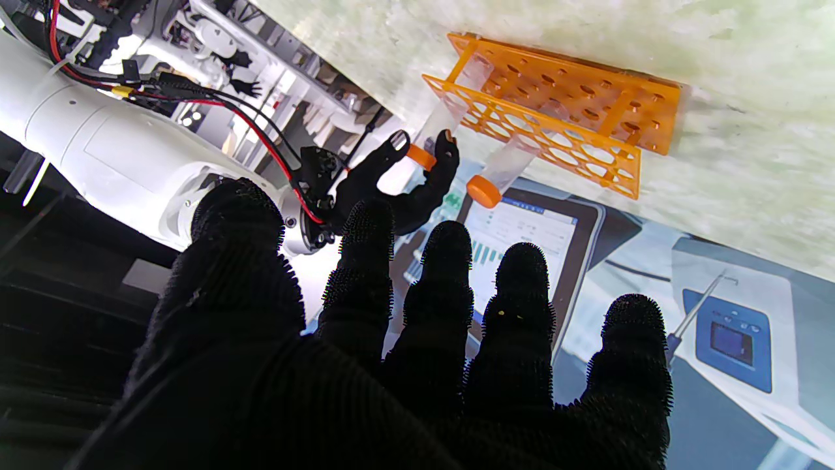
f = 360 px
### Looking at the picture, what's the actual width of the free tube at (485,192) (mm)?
33

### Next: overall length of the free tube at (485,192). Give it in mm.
72

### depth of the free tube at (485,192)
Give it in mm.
319

